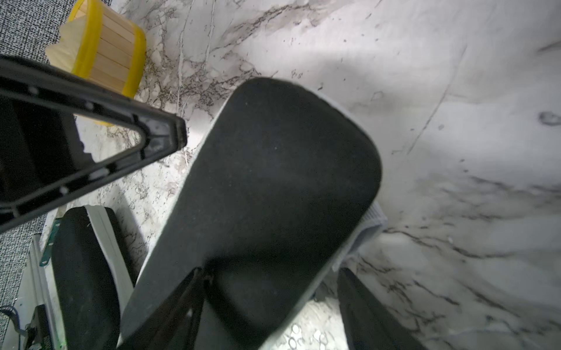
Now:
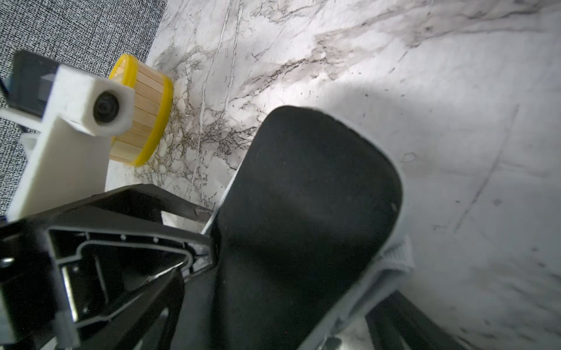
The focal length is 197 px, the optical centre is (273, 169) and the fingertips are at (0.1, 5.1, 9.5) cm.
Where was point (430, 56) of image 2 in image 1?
[402, 2]
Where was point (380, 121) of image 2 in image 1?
[355, 65]
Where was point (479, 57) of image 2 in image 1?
[442, 3]
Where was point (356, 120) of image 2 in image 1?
[334, 64]
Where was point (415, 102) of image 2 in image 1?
[386, 46]
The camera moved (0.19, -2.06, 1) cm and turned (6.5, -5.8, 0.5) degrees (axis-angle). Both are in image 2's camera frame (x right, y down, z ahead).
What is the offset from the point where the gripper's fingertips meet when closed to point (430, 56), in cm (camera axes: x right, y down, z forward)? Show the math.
Match in image 1: (402, 2)
Lens distortion: small, but non-square pixels can throw off triangulation
Depth ≈ 9.7 cm
Right of the camera ≈ 7.8 cm
Down from the camera ≈ -5.2 cm
Offset = (right, down, depth) - fingertips = (7.8, -5.2, 9.7) - (0.1, 5.1, 9.5) = (7.7, -10.3, 0.2) cm
Is that point where the fingertips would close? no
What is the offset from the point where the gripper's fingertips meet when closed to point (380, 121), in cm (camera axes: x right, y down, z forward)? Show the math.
Match in image 1: (355, 65)
Lens distortion: small, but non-square pixels can throw off triangulation
Depth ≈ 10.5 cm
Right of the camera ≈ 5.7 cm
Down from the camera ≈ -2.4 cm
Offset = (right, down, depth) - fingertips = (5.7, -2.4, 10.5) - (0.1, 5.1, 9.5) = (5.6, -7.5, 1.0) cm
Is that point where the fingertips would close? no
